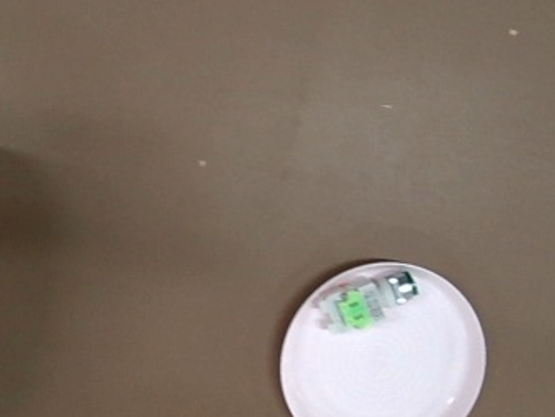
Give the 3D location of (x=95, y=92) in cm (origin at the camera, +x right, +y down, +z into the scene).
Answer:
(-15.2, -9.7, 53.5)

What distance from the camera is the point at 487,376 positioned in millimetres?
608

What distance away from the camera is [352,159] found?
1.865 ft

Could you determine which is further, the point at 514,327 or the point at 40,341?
the point at 514,327

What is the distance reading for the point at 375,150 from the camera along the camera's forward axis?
57.0 cm

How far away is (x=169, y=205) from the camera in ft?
1.82

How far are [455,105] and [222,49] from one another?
210mm

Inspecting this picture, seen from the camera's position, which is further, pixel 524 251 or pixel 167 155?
pixel 524 251

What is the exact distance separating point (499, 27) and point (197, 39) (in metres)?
0.26

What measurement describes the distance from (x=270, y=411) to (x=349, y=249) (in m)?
0.16

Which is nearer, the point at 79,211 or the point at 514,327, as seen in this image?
the point at 79,211

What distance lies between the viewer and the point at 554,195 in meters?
0.59

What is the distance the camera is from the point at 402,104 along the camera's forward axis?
0.57 meters

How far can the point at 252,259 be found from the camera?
568mm

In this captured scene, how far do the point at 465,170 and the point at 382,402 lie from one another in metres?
0.22

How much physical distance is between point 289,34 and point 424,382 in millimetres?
336

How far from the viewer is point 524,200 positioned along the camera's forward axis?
592 millimetres

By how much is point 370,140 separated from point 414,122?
4.2 centimetres

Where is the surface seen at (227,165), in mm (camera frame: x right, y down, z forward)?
(-43, -37, 556)

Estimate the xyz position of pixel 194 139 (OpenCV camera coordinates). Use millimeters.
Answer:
(-71, -59, 550)

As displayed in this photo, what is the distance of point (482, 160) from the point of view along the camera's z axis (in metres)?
0.58
